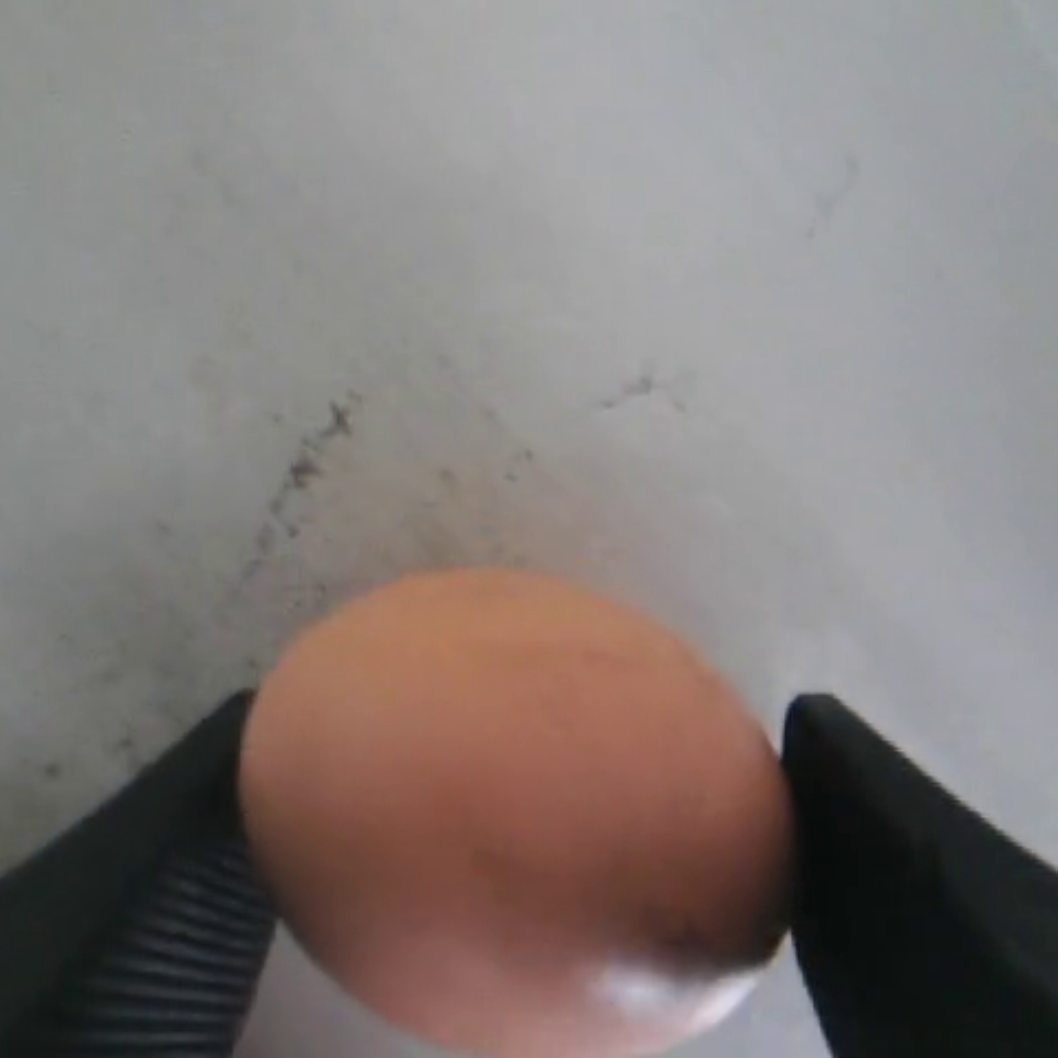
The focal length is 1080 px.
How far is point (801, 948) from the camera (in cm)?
11.2
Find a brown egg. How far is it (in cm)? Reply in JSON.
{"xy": [519, 814], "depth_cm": 8.9}
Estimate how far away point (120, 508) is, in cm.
11.7
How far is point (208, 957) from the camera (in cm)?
9.7
